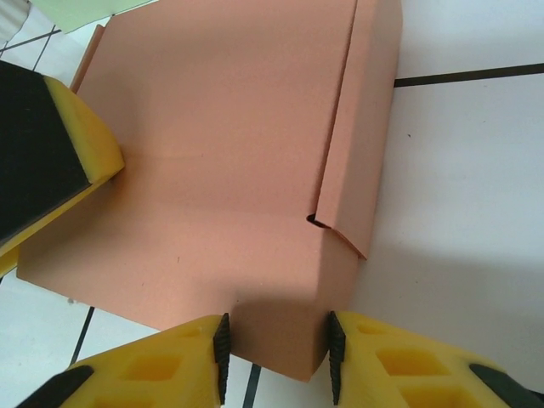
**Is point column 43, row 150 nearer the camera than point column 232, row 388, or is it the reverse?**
Point column 43, row 150 is nearer the lens.

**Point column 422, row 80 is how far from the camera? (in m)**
Approximately 0.13 meters.

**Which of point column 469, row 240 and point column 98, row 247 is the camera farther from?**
Farther: point column 98, row 247

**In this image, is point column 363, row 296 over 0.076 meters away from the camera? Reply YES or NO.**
YES

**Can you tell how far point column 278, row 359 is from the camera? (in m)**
It's 0.09 meters away.

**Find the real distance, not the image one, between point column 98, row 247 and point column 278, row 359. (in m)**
My estimate is 0.08 meters.

